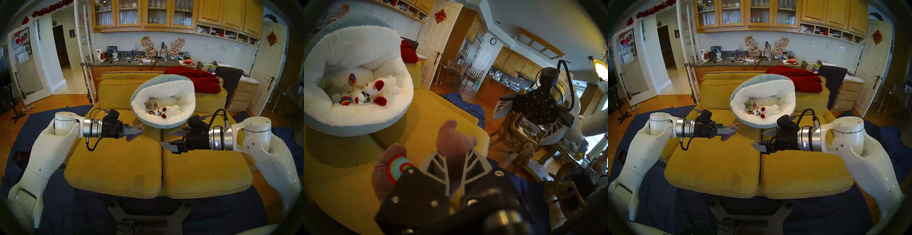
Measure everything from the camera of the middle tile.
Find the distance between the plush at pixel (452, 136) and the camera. 10.4 centimetres
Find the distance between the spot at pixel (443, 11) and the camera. 206.7 centimetres
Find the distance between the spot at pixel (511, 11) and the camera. 234.5 centimetres
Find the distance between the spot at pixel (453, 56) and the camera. 342.4 centimetres
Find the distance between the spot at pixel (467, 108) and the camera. 276.5 centimetres
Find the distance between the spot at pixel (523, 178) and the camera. 156.0 centimetres
